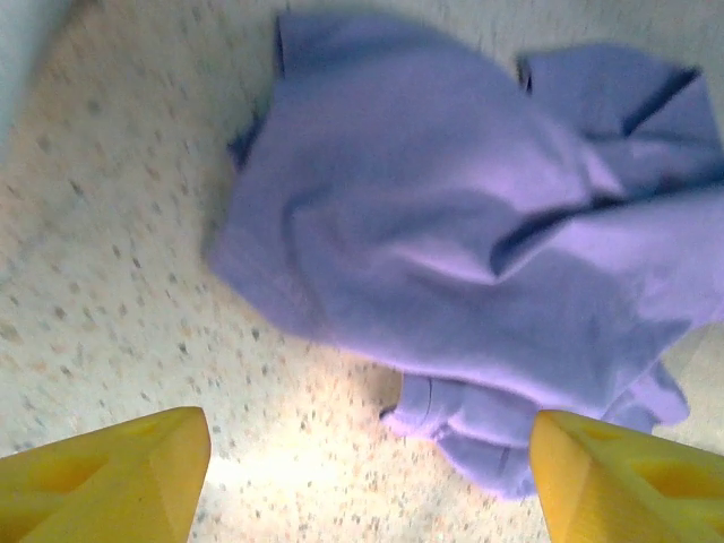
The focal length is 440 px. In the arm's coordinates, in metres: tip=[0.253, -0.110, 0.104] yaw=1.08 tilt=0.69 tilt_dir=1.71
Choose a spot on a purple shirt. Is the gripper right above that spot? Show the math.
Purple shirt: pixel (475, 249)
Where the gripper would land: (236, 340)
Offset right in the image ≈ 0.115 m
Offset up in the image ≈ 0.034 m
Image right, in the arm's axes = (cos(yaw), sin(yaw)) = (cos(1.08), sin(1.08)) = (0.471, 0.882)
Image up, in the arm's axes = (-sin(yaw), cos(yaw)) = (-0.882, 0.471)
Move = offset right · image right + offset up · image up = 0.115 · (0.471, 0.882) + 0.034 · (-0.882, 0.471) = (0.024, 0.117) m
New position = tip + move = (0.253, -0.110) + (0.024, 0.117) = (0.277, 0.007) m
Length of the move = √(0.024² + 0.117²) = 0.119 m
Lined up (within 0.02 m)? 0.119 ≥ 0.02, so no
